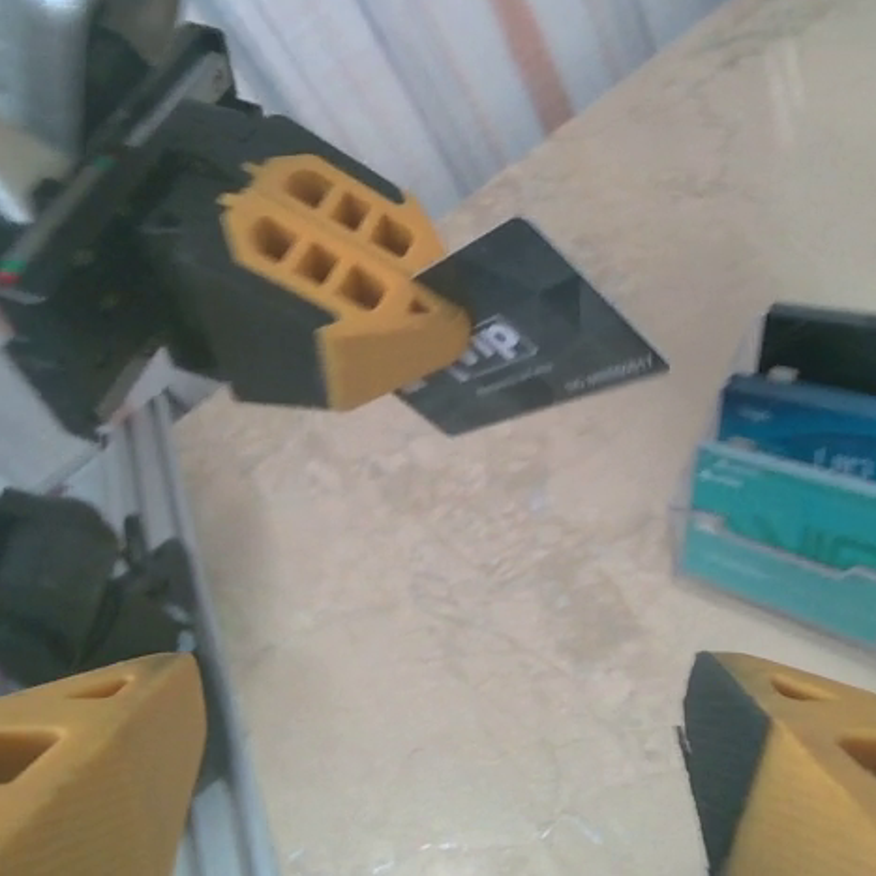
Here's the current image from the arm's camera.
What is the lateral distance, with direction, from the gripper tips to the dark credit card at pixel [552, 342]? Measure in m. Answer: Just about 0.025 meters right.
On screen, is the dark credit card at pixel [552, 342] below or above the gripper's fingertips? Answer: In the photo, the dark credit card at pixel [552, 342] is above the gripper's fingertips.
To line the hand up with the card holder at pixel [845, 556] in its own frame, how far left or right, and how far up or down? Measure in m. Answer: Go 0.157 meters right and 0.106 meters down.
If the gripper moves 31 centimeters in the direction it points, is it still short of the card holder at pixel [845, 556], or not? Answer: nope
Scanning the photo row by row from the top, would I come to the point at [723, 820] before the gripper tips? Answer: Nope.
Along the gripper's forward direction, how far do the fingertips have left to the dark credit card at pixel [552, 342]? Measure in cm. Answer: About 10.2 centimeters along the axis.
